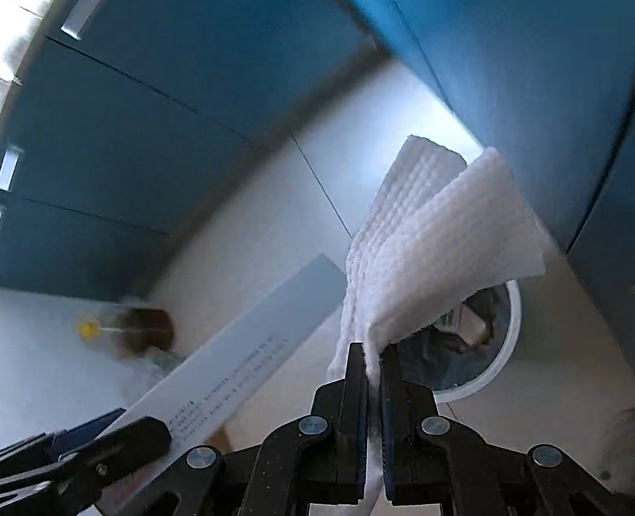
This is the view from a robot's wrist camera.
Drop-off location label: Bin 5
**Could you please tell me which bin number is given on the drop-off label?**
The drop-off label gives bin number 5.

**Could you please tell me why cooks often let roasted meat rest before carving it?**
Resting helps the meat keep more of its juices when it is carved.

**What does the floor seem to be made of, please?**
The floor seems to be made of pale tiles.

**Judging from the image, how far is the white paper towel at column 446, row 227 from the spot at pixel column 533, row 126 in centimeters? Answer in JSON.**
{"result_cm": 23.4}

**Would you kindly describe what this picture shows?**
A black gripper holds a piece of textured white paper towel above a lined bin on a pale tiled floor, with blue cabinets around it.

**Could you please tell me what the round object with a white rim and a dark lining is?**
It appears to be a small waste bin lined with a dark bag.

